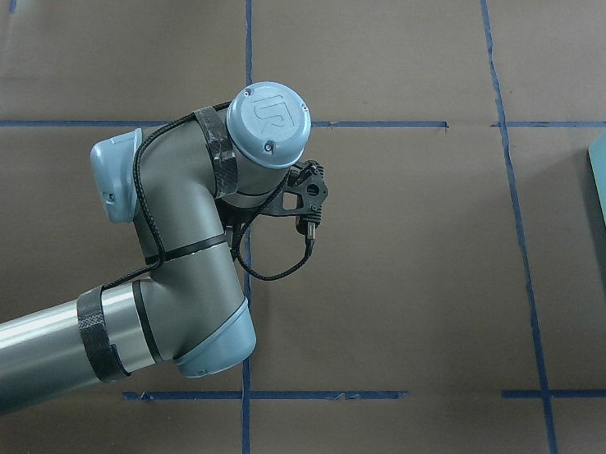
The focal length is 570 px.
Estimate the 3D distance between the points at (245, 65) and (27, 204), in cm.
40.0
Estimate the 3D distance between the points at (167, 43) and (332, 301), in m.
0.493
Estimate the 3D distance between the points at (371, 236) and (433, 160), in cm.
16.2
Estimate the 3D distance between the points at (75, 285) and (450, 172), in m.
0.576
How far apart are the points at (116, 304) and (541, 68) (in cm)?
79.3
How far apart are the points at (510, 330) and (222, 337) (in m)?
0.487
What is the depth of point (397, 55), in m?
0.943
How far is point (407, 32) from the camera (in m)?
0.970
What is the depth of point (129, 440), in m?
0.738
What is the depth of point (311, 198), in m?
0.660
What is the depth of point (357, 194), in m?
0.857
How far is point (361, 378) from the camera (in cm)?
76.5
